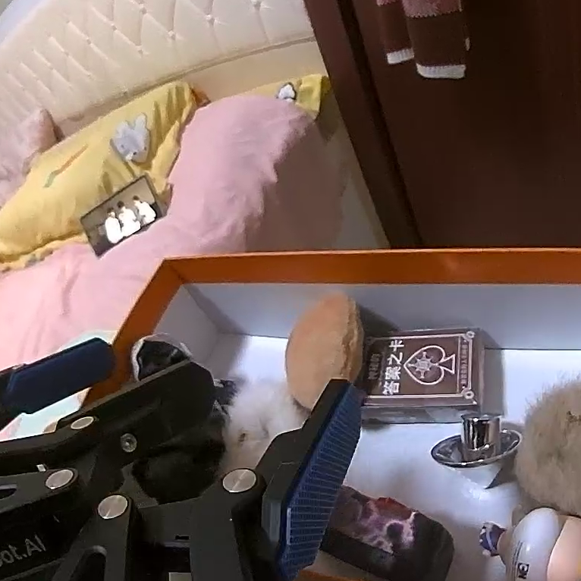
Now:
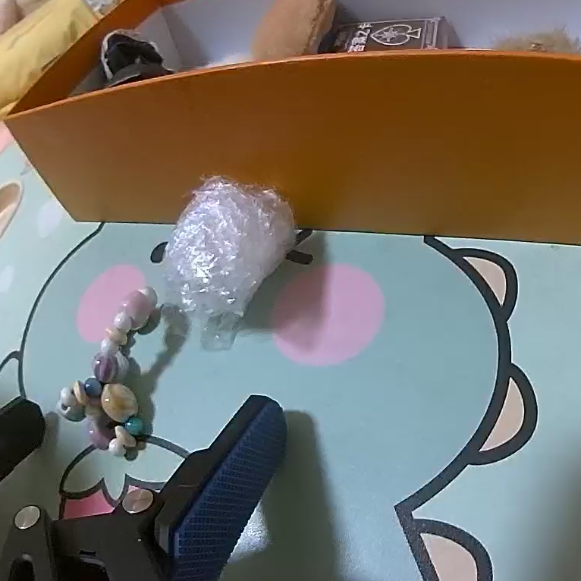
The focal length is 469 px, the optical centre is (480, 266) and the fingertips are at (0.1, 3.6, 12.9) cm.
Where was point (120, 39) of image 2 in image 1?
[148, 344]
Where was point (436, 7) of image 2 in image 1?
[469, 317]
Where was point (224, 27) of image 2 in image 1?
[251, 311]
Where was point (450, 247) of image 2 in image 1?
out of view
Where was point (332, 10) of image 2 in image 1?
[361, 342]
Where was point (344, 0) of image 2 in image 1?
[372, 307]
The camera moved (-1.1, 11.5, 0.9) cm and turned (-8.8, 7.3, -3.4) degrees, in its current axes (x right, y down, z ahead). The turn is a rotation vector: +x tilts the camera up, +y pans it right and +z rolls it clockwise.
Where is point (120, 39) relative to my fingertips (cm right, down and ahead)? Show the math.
In image 1: (148, 344)
Lens distortion: too large to triangulate
Depth by eye ≈ 15.6 cm
Right of the camera ≈ -17.4 cm
Down from the camera ≈ -11.0 cm
Offset = (right, down, depth) - fingertips = (-17.4, -11.0, 15.6) - (0.1, 3.6, 12.9) = (-17.5, -14.6, 2.7) cm
Would closing now pinch that exact spot? no
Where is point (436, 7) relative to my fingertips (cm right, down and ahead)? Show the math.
In image 1: (469, 317)
Lens distortion: too large to triangulate
Depth by eye ≈ 20.0 cm
Right of the camera ≈ -2.1 cm
Down from the camera ≈ -12.5 cm
Offset = (right, down, depth) - fingertips = (-2.1, -12.5, 20.0) - (0.1, 3.6, 12.9) = (-2.2, -16.1, 7.1) cm
Would closing now pinch that exact spot? no
